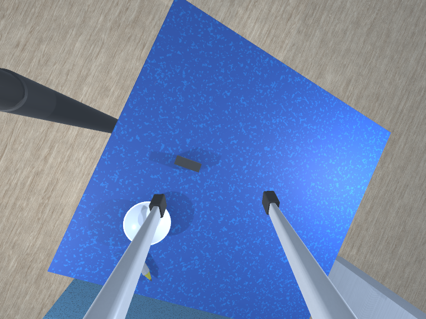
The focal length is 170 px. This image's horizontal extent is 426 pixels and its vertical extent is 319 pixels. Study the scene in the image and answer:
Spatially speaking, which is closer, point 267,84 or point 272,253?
point 267,84

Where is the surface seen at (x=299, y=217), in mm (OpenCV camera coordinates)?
(272, 184, 548)

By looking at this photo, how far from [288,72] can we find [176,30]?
0.329m

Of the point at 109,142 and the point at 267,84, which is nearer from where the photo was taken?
the point at 109,142

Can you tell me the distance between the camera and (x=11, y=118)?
41.38 inches

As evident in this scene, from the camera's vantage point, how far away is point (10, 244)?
43.15 inches

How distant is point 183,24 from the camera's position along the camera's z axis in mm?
442

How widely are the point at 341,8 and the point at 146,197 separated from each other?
2.064m

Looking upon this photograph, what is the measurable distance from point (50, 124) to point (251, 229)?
1.347 metres

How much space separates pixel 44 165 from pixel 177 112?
1.182 meters

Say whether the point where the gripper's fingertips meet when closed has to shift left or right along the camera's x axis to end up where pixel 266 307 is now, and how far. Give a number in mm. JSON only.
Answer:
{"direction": "right", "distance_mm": 168}

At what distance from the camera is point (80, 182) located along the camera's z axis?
3.766 ft

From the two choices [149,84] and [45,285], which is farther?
[45,285]

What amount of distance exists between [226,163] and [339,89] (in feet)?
5.113

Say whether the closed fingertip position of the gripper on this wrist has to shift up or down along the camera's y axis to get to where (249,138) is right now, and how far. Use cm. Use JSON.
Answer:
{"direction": "up", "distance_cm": 9.2}

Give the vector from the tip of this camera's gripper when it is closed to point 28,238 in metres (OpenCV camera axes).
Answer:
(-1.184, 0.473, 0.964)

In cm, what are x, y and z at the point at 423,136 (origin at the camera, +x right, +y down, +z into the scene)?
(206.0, -22.3, 169.8)

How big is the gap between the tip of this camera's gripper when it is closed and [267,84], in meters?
0.454

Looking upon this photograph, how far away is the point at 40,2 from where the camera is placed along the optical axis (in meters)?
1.038

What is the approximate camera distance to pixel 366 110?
1.547m

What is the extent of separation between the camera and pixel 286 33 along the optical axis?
1351mm

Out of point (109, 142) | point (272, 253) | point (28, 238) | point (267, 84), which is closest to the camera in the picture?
point (109, 142)

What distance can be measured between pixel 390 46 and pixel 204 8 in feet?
5.516

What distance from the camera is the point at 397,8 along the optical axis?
1535 millimetres

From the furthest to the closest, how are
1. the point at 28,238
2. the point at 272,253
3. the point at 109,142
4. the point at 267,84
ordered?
the point at 28,238 → the point at 272,253 → the point at 267,84 → the point at 109,142

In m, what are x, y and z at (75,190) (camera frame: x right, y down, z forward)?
(-0.912, 0.205, 1.145)

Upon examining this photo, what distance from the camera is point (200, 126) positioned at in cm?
46.8
